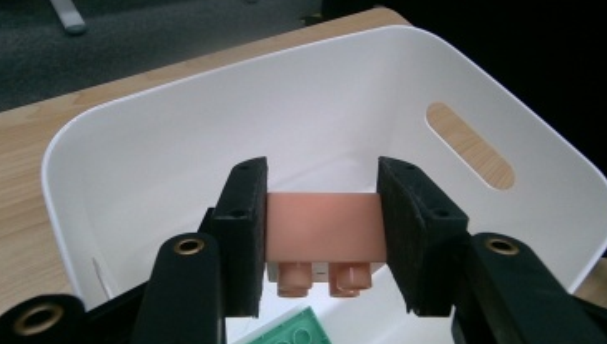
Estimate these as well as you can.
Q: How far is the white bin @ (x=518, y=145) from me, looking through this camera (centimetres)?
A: 24.5 centimetres.
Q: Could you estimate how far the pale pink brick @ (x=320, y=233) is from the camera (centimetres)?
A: 9.6 centimetres.
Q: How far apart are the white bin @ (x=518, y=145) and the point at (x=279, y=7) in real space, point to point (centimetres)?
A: 160.2 centimetres.
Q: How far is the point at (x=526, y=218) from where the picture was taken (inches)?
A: 10.0 inches.
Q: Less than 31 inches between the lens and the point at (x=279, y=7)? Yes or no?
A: No.
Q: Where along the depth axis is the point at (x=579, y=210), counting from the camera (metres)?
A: 0.220 metres.
